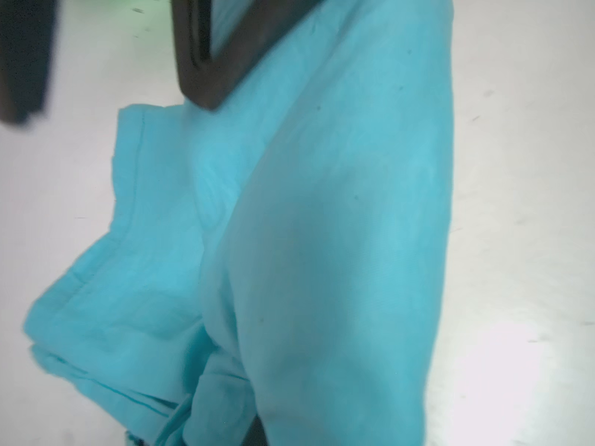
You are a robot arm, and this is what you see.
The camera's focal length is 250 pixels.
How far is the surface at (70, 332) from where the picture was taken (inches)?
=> roughly 6.1 inches
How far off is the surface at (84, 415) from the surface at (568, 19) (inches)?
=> roughly 14.4 inches
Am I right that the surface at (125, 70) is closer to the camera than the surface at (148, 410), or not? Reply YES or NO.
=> NO
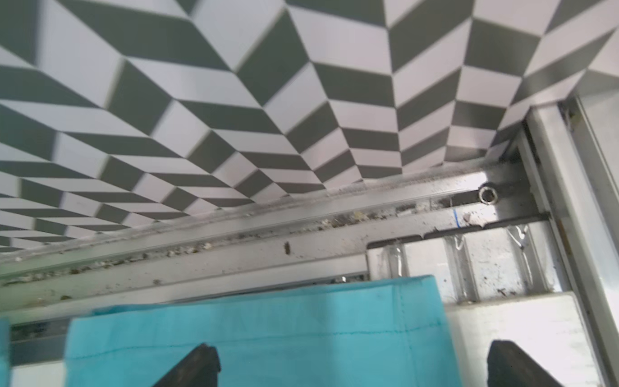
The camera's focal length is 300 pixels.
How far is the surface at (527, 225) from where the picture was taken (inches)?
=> roughly 5.5 inches
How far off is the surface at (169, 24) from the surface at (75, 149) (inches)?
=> roughly 3.4 inches
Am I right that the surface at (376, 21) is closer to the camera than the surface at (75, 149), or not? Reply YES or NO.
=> YES
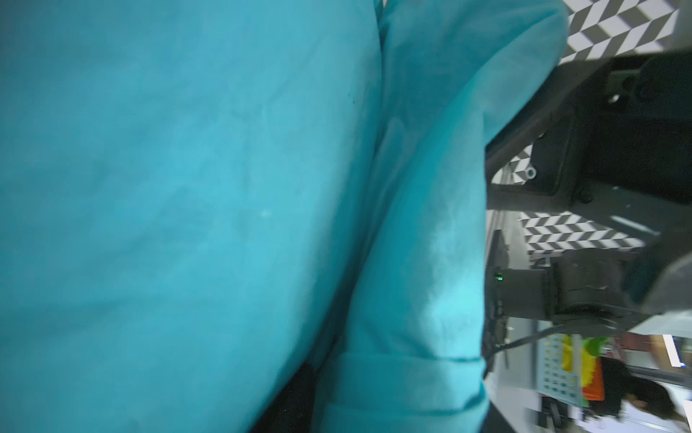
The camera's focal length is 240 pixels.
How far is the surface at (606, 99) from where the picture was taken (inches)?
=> roughly 4.3 inches
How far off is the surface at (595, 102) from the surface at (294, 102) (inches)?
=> roughly 5.1 inches
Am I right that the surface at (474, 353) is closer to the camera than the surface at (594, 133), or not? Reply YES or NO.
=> YES
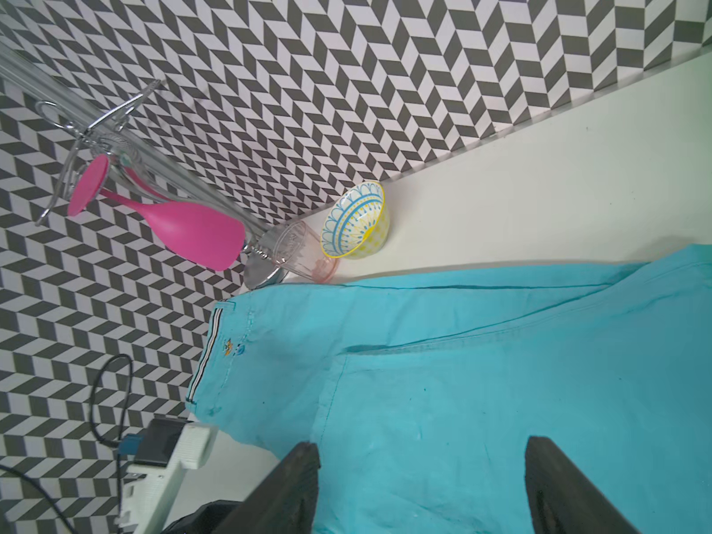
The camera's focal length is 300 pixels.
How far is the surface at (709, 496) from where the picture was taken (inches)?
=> roughly 5.6 inches
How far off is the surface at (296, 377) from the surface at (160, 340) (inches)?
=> roughly 16.2 inches
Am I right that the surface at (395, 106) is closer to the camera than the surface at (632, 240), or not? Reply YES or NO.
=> NO
